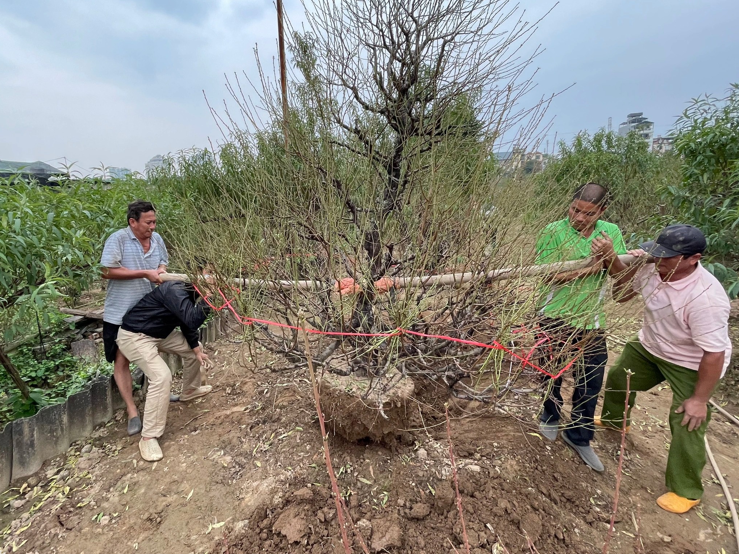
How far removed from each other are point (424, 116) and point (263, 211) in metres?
1.21

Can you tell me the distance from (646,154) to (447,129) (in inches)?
385

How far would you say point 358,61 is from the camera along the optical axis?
2.31m

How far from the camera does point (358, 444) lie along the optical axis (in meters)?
2.21

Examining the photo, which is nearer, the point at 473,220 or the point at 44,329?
the point at 473,220

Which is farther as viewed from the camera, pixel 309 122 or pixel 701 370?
pixel 309 122

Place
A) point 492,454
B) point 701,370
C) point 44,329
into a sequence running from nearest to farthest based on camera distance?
point 701,370
point 492,454
point 44,329

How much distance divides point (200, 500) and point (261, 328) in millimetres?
1035

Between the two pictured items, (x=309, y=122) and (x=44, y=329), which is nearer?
(x=309, y=122)

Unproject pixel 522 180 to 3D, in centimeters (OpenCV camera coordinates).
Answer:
(87, -55, 215)

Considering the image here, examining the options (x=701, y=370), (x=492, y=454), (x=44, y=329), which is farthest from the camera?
(x=44, y=329)

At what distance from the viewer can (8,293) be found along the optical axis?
6.07 feet

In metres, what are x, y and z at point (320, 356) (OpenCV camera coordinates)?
(-0.29, 0.45, 2.03)

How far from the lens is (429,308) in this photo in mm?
1967

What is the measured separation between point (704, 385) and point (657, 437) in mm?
1138

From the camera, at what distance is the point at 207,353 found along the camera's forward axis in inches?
151

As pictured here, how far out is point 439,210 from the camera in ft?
6.61

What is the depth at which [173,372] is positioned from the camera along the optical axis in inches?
129

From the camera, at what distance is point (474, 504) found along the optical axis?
1.88 m

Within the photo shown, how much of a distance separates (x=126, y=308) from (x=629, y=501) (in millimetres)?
3324

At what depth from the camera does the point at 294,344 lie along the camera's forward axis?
1.94m

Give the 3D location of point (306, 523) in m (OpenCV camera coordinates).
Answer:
(-0.32, 1.21, 1.73)

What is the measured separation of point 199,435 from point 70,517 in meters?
0.80
